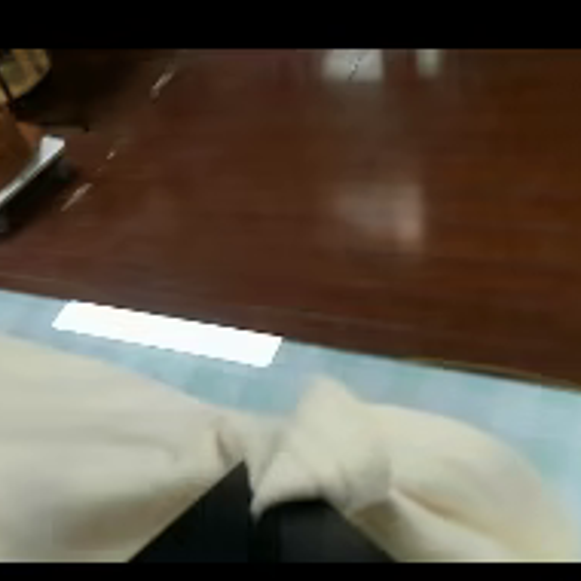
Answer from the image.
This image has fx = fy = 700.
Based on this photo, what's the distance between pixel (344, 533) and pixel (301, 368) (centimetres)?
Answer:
approx 64.3 cm
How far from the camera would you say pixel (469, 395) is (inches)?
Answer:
Estimated at 28.0 in.
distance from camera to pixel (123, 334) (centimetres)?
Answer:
90.0 cm, roughly.
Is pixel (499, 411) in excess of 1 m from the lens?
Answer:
no
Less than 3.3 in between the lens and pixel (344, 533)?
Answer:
no
